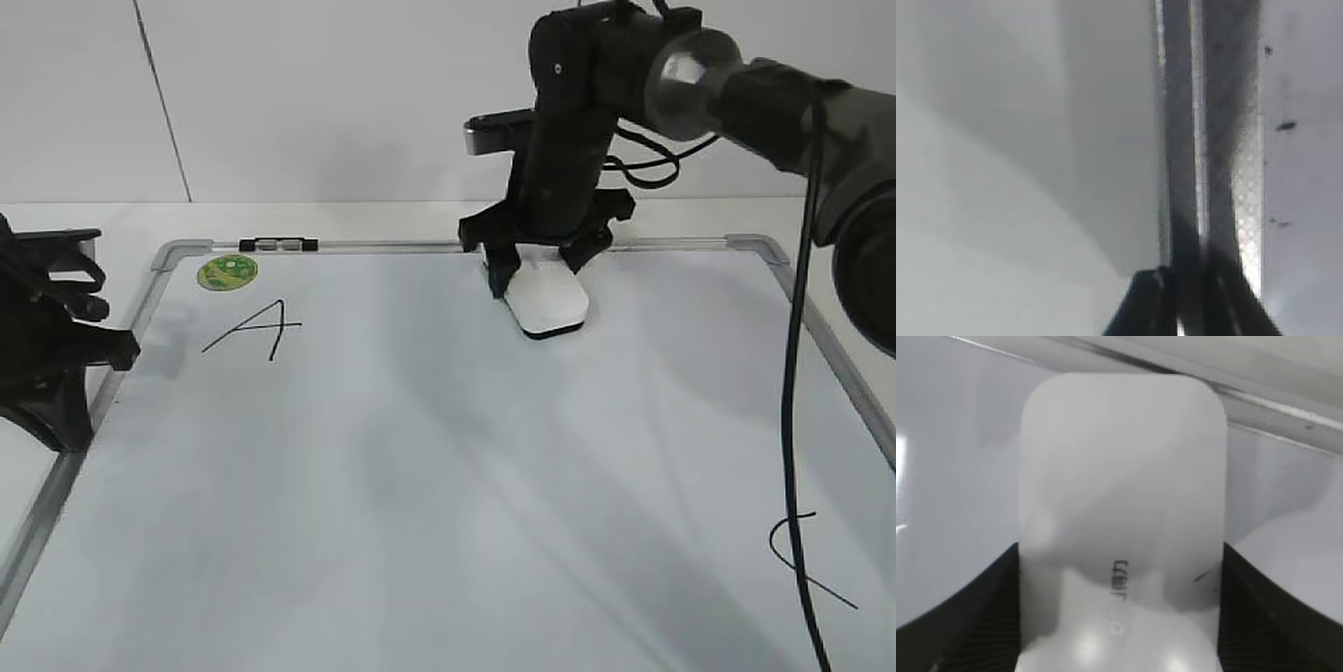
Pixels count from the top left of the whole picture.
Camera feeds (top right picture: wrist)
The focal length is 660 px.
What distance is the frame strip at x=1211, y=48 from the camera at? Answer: 4.2 in
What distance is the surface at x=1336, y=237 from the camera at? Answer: 4.9 in
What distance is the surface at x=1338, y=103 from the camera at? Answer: 4.4 in
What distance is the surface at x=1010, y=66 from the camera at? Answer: 4.9 in
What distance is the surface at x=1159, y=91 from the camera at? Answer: 4.5 in
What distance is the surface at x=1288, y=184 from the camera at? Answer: 4.7 in
